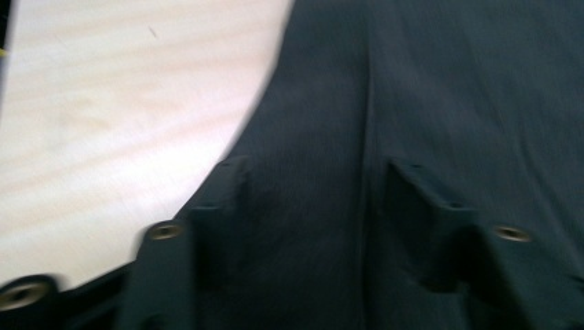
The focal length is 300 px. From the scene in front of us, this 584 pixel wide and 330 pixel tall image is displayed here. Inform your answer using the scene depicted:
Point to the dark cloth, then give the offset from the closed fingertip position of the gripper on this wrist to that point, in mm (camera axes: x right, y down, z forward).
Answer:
(448,83), offset (88, -59, 72)

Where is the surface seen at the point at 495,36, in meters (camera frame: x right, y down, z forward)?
(0.137, -0.087, 0.199)

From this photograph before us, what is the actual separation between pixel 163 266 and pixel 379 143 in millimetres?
133

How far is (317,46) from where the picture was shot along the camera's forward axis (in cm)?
19.4

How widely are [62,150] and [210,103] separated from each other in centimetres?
8.6

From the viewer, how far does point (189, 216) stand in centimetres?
7.2

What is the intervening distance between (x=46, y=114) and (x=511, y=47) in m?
0.297

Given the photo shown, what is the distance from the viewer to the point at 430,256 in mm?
75

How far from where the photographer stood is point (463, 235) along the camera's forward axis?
0.072 metres

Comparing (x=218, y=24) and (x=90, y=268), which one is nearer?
(x=90, y=268)

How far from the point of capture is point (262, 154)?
6.27 inches

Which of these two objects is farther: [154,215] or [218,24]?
[218,24]

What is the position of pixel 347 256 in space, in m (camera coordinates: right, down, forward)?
(0.023, 0.038, 0.125)

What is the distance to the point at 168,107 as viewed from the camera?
7.11 inches

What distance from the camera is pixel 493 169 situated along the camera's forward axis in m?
0.161

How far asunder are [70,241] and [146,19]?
0.507 feet

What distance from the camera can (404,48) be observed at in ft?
0.634
